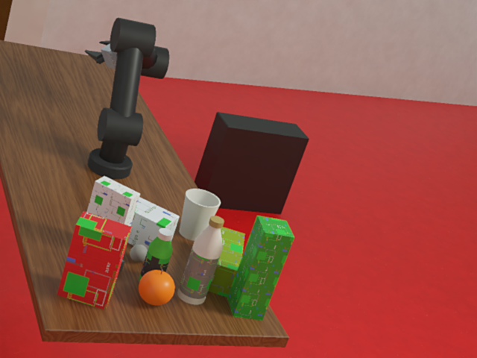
The camera is separated from the box at pixel (260, 268) by 1.85 m.
distance from the point at (115, 277) to the point at (103, 168) is roughly 0.58 m
Looking through the camera, the cup at pixel (197, 212) is about 2.10 m away.
From the lens, the point at (239, 307) is about 1.89 m away.
From the viewpoint of this photo, the bottle at pixel (158, 253) is 1.86 m away.
The point at (286, 268) is at a depth of 3.56 m.
The point at (284, 312) sits 3.25 m from the camera.
